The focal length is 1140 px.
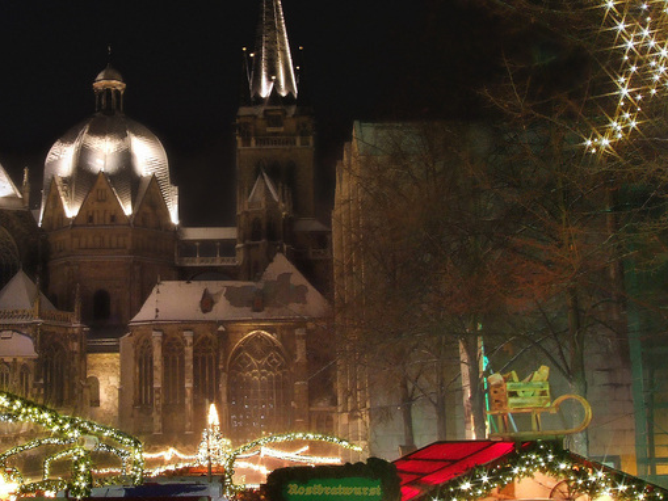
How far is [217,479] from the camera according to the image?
59.7 feet

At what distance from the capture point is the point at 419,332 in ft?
81.4

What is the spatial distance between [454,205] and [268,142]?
46.4 m

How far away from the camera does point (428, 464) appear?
10.2 m

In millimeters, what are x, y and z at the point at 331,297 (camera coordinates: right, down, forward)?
(-165, 2387, 58482)

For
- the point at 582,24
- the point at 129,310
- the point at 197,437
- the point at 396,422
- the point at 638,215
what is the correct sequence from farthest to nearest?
1. the point at 129,310
2. the point at 197,437
3. the point at 396,422
4. the point at 638,215
5. the point at 582,24

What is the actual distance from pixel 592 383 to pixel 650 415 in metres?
2.82

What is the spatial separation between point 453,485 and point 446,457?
4.09 m

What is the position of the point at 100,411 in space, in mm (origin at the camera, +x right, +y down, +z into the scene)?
(-12953, 8942, 62089)

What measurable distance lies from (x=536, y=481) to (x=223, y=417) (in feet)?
157

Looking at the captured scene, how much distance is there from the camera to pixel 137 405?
182 feet

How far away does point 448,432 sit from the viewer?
32.4 metres

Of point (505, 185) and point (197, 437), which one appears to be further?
point (197, 437)

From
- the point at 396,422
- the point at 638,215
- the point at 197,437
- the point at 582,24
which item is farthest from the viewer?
the point at 197,437

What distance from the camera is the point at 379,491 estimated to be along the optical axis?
6882 mm

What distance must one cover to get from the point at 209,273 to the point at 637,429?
43638mm

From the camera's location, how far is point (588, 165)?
56.9 feet

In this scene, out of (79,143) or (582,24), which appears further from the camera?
(79,143)

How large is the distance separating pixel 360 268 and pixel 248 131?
1579 inches

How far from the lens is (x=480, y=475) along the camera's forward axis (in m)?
6.48

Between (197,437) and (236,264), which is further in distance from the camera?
(236,264)

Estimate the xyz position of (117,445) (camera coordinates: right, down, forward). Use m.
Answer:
(-2.42, 2.18, 12.50)

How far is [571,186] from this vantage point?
64.5 feet
